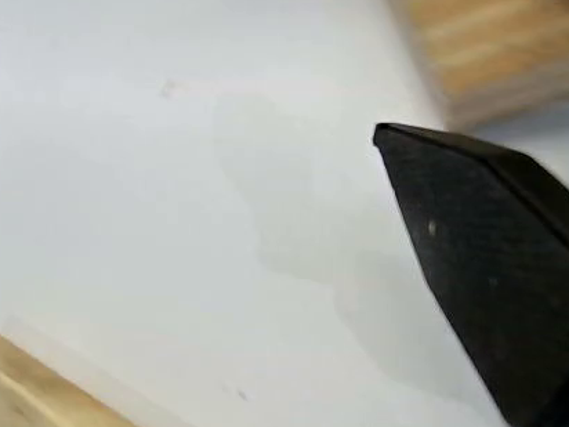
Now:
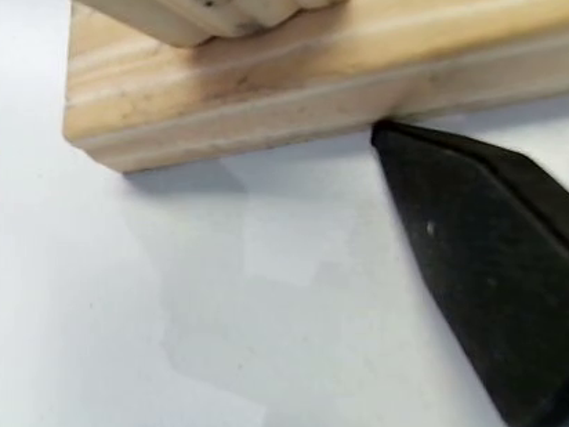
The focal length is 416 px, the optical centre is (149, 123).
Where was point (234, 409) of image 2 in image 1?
hidden
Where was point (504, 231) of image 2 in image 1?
on the gripper
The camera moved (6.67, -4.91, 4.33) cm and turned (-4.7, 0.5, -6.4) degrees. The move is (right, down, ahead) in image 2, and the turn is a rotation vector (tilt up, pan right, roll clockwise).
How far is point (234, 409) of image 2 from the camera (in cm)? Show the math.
Same point in image 1: hidden, so can't triangulate
Depth by eye: about 9.6 cm
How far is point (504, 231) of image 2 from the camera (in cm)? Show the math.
Same point in image 1: it moves with the camera, so can't triangulate
Depth by eye: about 6.0 cm
